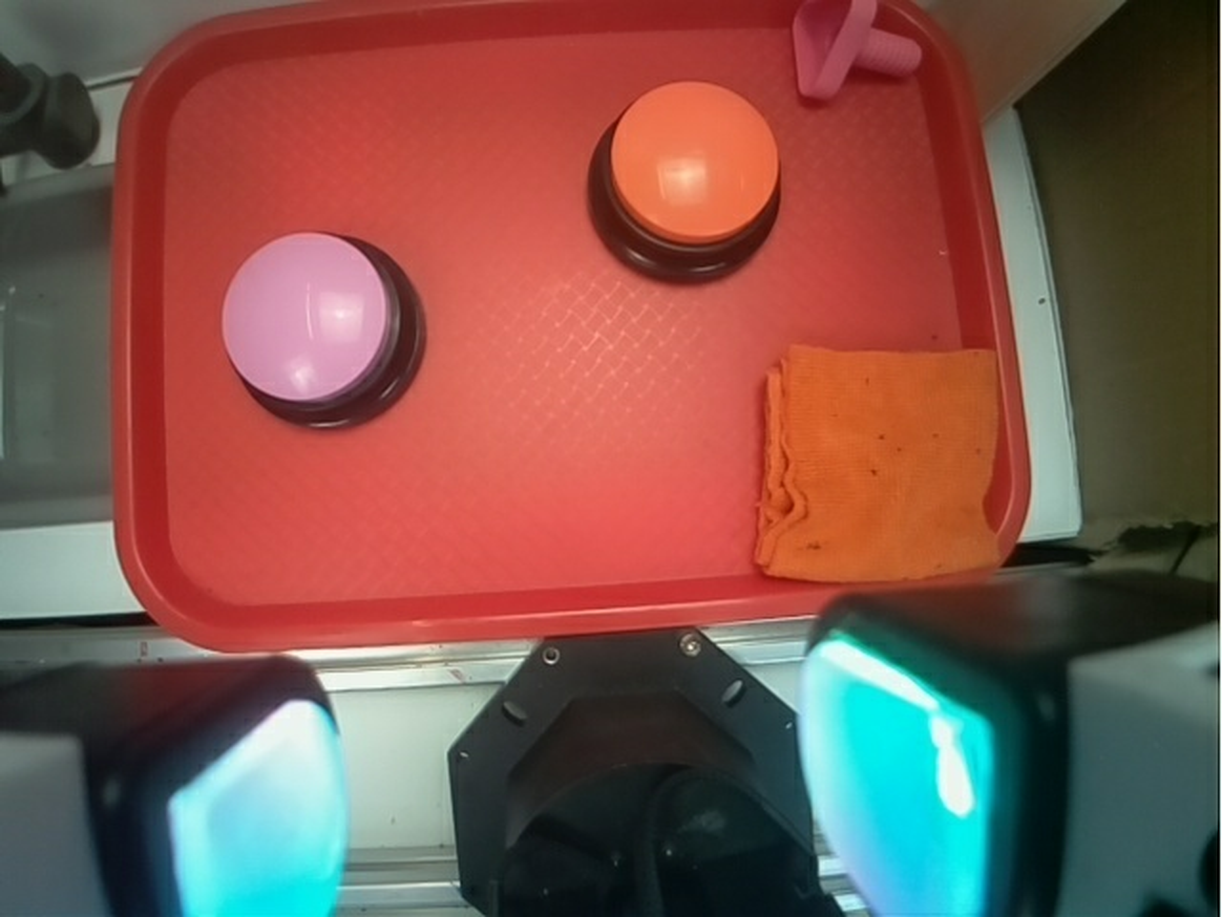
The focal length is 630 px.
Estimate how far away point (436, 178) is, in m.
0.295
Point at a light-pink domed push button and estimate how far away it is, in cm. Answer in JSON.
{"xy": [316, 319], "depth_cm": 25.3}
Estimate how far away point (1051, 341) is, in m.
0.311
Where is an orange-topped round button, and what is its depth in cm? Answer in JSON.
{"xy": [684, 163], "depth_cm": 24.6}
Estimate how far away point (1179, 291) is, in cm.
24.0
